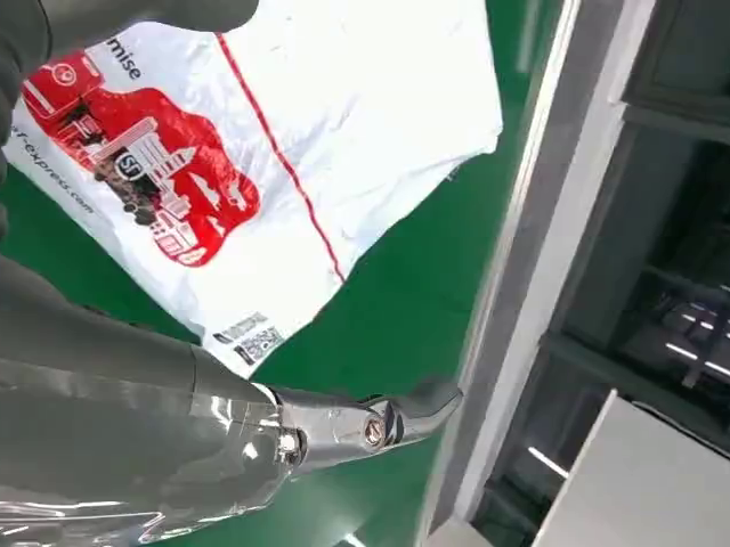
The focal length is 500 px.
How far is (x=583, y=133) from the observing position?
2373 mm

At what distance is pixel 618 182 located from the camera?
8.699 feet

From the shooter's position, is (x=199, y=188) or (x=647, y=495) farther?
(x=647, y=495)

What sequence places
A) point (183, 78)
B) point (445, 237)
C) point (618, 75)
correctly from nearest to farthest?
point (183, 78) < point (445, 237) < point (618, 75)

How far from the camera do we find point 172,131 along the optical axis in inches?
10.18

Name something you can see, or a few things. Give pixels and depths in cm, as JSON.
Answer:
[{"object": "white parcel", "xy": [242, 136], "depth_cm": 28.7}]

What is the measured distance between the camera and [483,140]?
0.479 metres

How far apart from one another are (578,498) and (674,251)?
1.470 m

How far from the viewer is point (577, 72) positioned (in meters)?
2.111

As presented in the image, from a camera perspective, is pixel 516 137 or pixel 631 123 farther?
pixel 631 123

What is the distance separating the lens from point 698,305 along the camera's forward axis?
261.4cm

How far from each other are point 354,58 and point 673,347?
2954 mm

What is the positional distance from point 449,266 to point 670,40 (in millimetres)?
2388

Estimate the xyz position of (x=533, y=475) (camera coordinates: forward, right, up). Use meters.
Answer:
(3.367, 1.131, -1.369)

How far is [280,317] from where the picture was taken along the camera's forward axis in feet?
1.327

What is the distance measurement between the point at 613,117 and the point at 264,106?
100.69 inches

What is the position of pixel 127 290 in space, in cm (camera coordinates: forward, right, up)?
(33.8, -16.8, -1.2)

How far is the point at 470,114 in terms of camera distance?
0.443 meters
